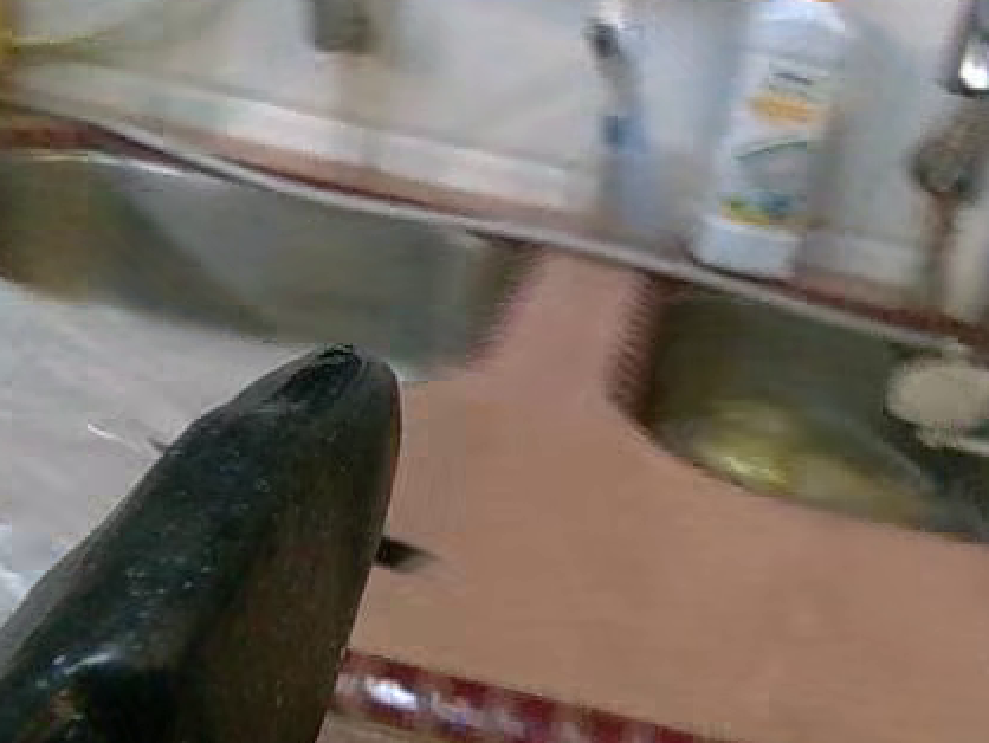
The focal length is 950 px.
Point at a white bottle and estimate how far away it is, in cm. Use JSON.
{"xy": [781, 121], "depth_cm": 66.4}
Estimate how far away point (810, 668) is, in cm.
29.7
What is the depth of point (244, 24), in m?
0.763
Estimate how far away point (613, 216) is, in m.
0.669
